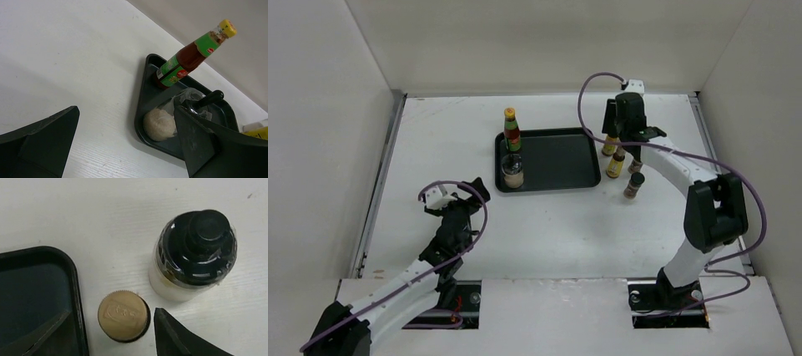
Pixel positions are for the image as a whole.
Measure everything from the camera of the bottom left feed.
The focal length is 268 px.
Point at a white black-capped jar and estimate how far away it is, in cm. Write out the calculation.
Location: (194, 255)
Opposite edges: (171, 220), (209, 288)
Apparent span = √((209 − 171)² + (288 − 220)²) = 78 px
True span ≈ 5.8 cm
Depth = focal length × true span / apparent span = 268 × 5.8 / 78 = 19.9 cm
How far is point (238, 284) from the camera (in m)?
0.298
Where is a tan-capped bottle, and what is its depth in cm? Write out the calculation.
Location: (123, 315)
Opposite edges: (106, 334), (142, 298)
Apparent span = √((142 − 106)² + (334 − 298)²) = 51 px
True span ≈ 2.6 cm
Depth = focal length × true span / apparent span = 268 × 2.6 / 51 = 13.7 cm
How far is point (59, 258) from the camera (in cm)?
29.3
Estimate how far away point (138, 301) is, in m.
0.142
